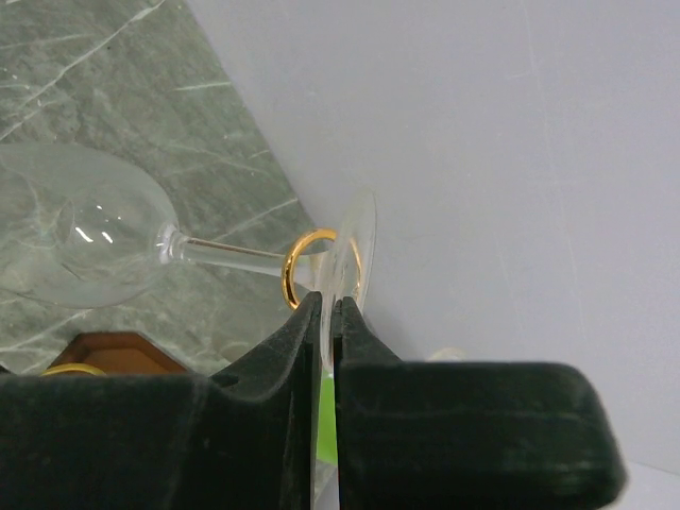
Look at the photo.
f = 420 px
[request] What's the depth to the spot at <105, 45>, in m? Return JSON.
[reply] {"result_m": 0.35}
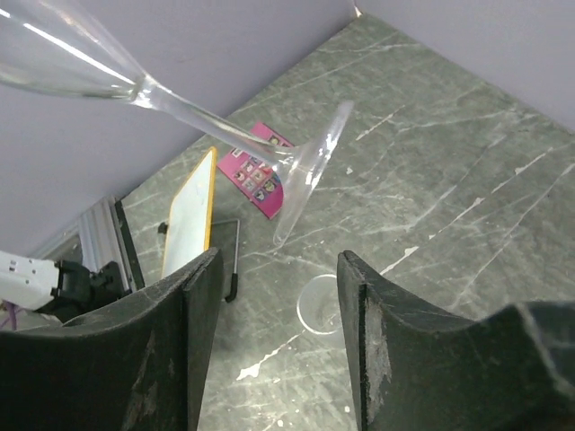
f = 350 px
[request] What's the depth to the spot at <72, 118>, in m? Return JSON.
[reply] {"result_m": 0.69}
